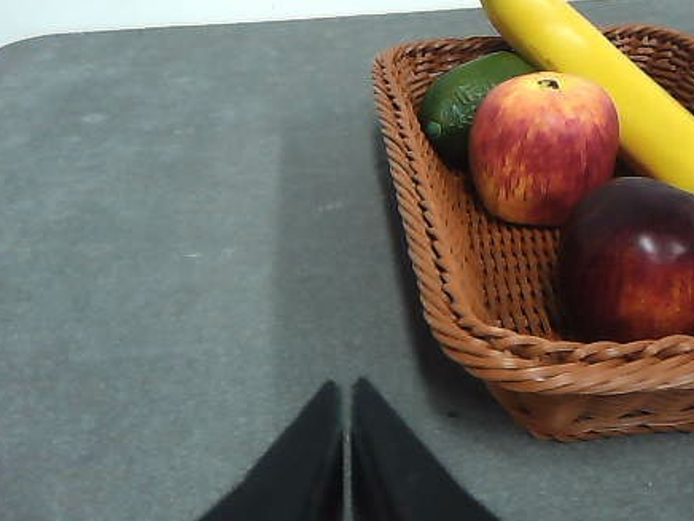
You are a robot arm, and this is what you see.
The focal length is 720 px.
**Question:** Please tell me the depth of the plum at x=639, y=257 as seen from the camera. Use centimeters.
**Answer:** I'd say 25.8 centimeters.

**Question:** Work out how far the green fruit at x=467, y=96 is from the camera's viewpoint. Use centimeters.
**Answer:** Looks like 38.3 centimeters.

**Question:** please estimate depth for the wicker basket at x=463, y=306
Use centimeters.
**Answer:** Looks like 22.9 centimeters.

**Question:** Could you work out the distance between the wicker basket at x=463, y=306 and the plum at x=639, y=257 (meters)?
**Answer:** About 0.075 meters, straight-line.

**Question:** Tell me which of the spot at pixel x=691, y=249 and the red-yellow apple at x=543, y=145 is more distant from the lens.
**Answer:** My answer is the red-yellow apple at x=543, y=145.

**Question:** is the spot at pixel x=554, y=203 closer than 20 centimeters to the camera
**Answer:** no

